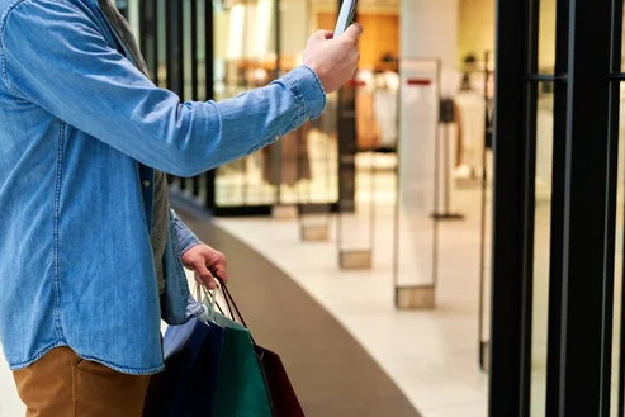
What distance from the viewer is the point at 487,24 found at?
1230cm

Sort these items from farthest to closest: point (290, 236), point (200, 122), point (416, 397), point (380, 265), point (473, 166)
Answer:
point (473, 166) > point (290, 236) > point (380, 265) > point (416, 397) > point (200, 122)

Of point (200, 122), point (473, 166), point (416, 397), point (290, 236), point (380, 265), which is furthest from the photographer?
point (473, 166)

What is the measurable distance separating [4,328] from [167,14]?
1146 centimetres

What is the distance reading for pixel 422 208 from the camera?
9.54m

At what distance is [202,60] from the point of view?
36.6ft

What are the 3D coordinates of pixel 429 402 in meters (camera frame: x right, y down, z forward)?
(0.53, 0.87, 4.26)

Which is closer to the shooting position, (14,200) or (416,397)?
(14,200)

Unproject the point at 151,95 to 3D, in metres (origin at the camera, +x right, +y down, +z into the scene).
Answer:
(-0.24, -0.17, 1.41)

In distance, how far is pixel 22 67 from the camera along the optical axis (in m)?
1.40

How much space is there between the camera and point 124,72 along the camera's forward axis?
1411 millimetres

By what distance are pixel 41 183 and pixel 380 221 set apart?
9.28 metres

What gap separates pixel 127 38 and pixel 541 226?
151cm

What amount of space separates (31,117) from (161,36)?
12.4 meters

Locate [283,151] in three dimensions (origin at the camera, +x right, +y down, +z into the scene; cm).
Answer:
(-33, -65, 1077)

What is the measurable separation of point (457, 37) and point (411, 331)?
611cm

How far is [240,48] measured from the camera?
1089 cm

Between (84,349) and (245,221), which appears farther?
(245,221)

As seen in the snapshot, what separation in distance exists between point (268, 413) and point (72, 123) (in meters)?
0.60

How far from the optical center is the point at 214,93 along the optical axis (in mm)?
11063

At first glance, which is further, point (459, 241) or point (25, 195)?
point (459, 241)

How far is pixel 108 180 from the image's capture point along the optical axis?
1.47 meters

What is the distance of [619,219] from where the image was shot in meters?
2.35
